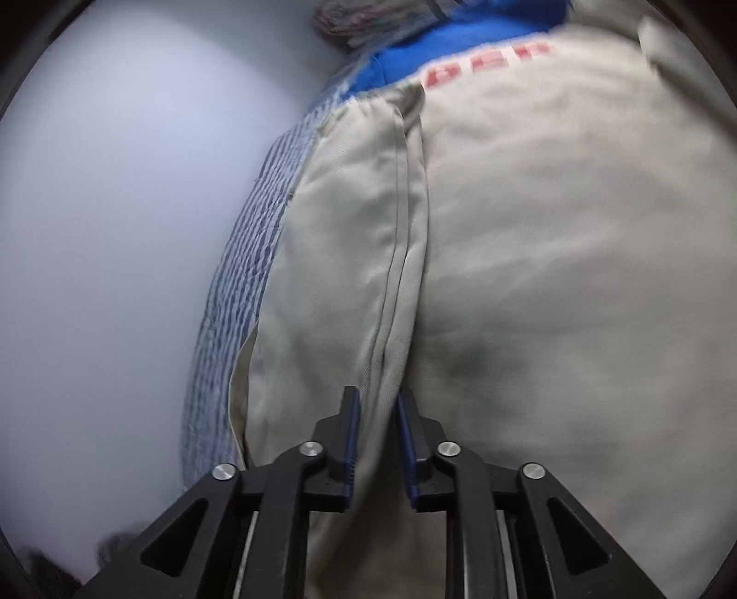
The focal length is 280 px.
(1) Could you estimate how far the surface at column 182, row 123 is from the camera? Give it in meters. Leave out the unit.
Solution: 0.361
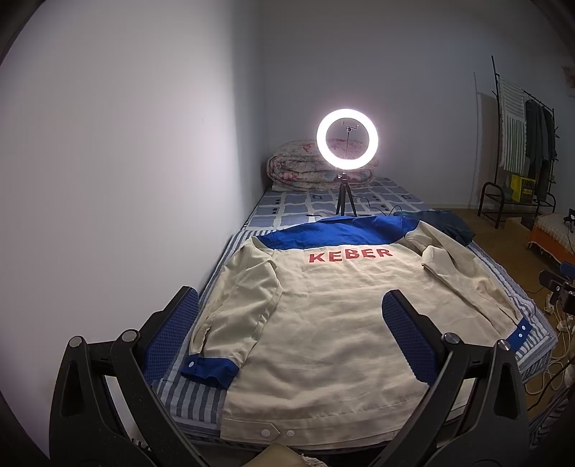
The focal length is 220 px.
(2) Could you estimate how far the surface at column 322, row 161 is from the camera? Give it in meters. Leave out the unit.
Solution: 1.336
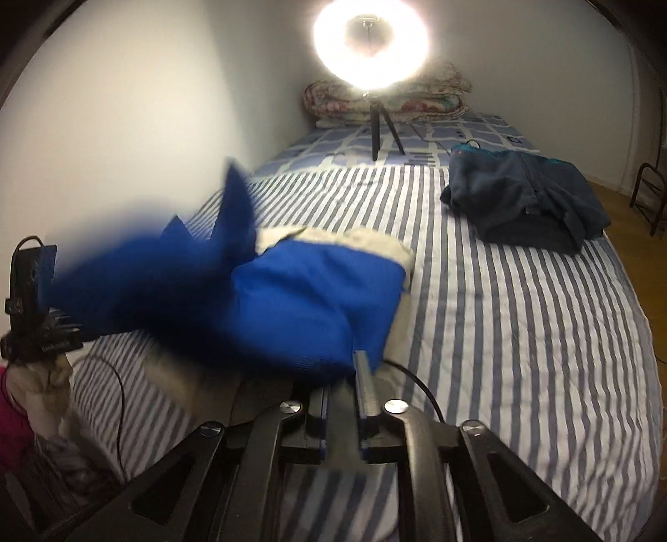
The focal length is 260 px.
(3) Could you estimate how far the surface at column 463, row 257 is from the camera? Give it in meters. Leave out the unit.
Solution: 0.311
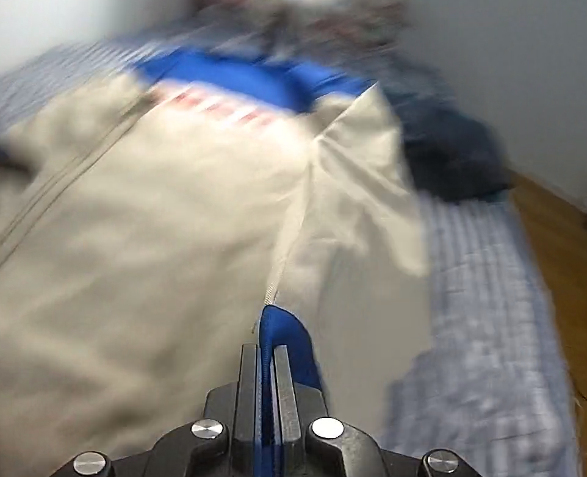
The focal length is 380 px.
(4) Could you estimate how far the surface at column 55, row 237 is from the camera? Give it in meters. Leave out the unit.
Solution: 0.282
